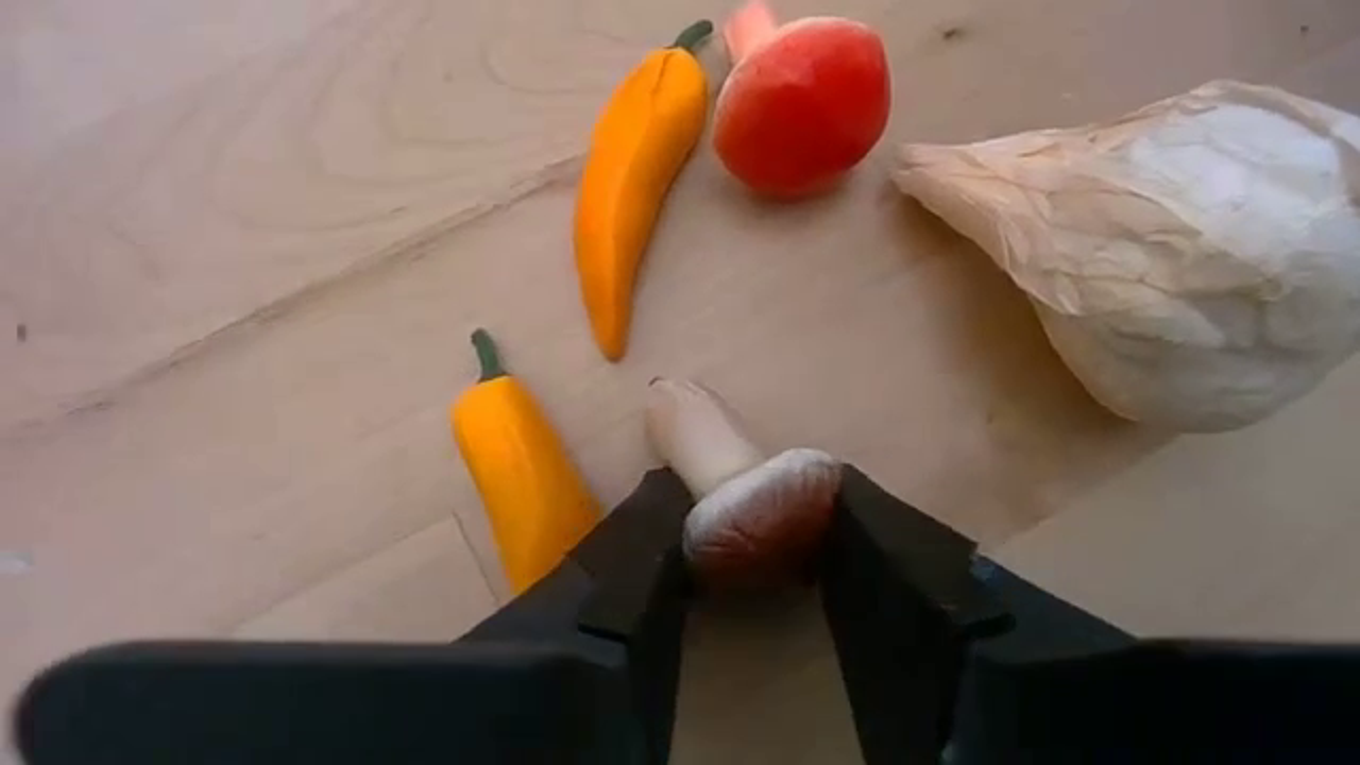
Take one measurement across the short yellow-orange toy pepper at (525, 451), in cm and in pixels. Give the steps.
Physical size ≈ 1.4 cm
Endpoints: (471, 472), (560, 439)
Size in pixels = sqrt((560 - 471)^2 + (472 - 439)^2) = 95 px
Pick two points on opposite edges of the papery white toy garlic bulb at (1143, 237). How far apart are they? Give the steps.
Physical size ≈ 4.3 cm
Endpoints: (1119, 119), (1183, 431)
Size in pixels = sqrt((1183 - 1119)^2 + (431 - 119)^2) = 318 px
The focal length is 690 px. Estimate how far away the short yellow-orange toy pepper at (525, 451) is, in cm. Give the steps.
Distance = focal length * physical size / size in pixels = 690 * 1.4 / 95 = 10.2 cm
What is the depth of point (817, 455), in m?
0.10
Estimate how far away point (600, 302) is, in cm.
11.1
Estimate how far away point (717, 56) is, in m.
0.13
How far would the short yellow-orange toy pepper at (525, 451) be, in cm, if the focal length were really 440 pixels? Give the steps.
Distance = focal length * physical size / size in pixels = 440 * 1.4 / 95 = 6.5 cm
